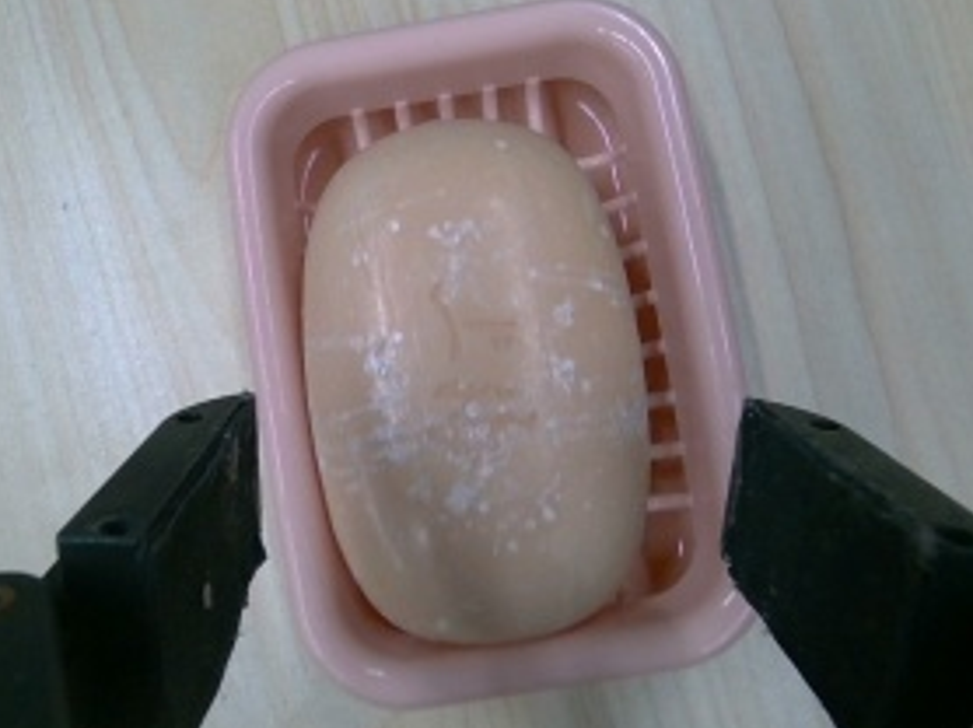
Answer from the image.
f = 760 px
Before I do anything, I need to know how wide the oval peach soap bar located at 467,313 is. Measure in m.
0.055 m
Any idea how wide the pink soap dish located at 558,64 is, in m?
0.081 m
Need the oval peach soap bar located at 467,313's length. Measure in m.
0.087 m
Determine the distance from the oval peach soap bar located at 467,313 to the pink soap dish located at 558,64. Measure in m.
0.052 m
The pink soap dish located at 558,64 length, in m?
0.115 m
